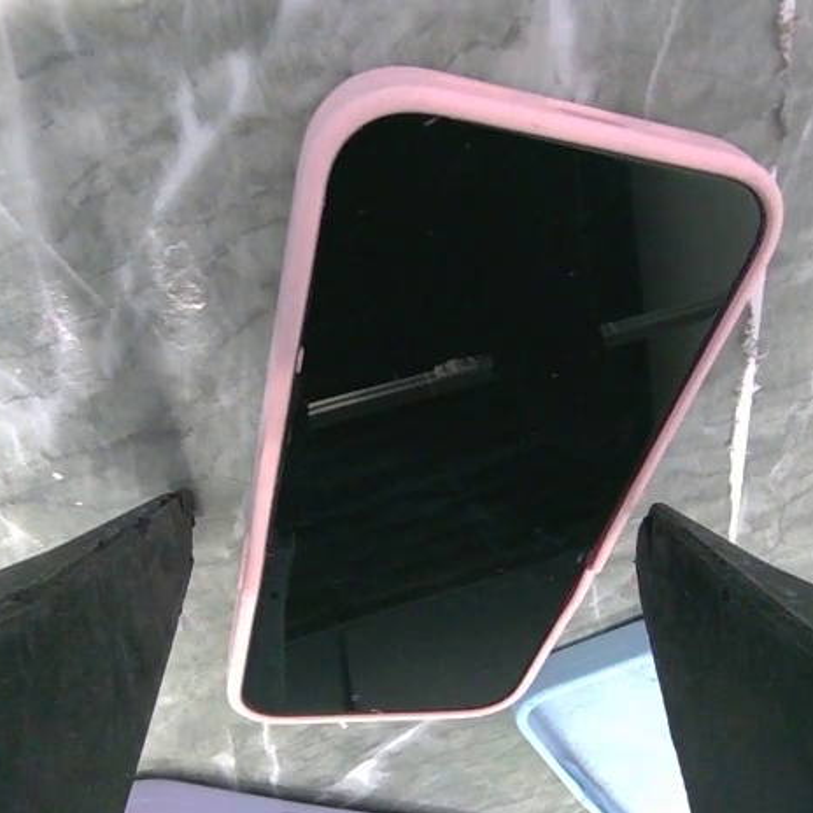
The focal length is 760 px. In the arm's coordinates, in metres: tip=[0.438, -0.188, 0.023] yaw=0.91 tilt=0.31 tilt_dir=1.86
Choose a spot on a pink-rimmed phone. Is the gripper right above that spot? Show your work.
Pink-rimmed phone: pixel (531, 235)
Where the gripper would land: (413, 509)
Gap right in the image ~ 0.019 m
Gap up in the image ~ 0.058 m
Image right, in the arm's axes = (cos(yaw), sin(yaw)) = (cos(0.91), sin(0.91)) = (0.614, 0.790)
Image up, in the arm's axes = (-sin(yaw), cos(yaw)) = (-0.790, 0.614)
Move = gap right * image right + gap up * image up = 0.019 * (0.614, 0.790) + 0.058 * (-0.790, 0.614) = (-0.034, 0.051) m
Target = tip + move = (0.438, -0.188) + (-0.034, 0.051) = (0.404, -0.137) m
Length of the move = sqrt((-0.034)**2 + 0.051**2) = 0.061 m
Lined up (within 0.02 m)? 0.061 >= 0.02, so no
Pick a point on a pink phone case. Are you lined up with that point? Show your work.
Pink phone case: pixel (388, 91)
Where the gripper would land: (413, 509)
Gap right in the image ~ -0.002 m
Gap up in the image ~ 0.079 m
Image right, in the arm's axes = (cos(yaw), sin(yaw)) = (cos(0.91), sin(0.91)) = (0.614, 0.790)
Image up, in the arm's axes = (-sin(yaw), cos(yaw)) = (-0.790, 0.614)
Move = gap right * image right + gap up * image up = -0.002 * (0.614, 0.790) + 0.079 * (-0.790, 0.614) = (-0.064, 0.047) m
Target = tip + move = (0.438, -0.188) + (-0.064, 0.047) = (0.374, -0.141) m
Length of the move = sqrt((-0.064)**2 + 0.047**2) = 0.079 m
Lined up (within 0.02 m)? 0.079 >= 0.02, so no
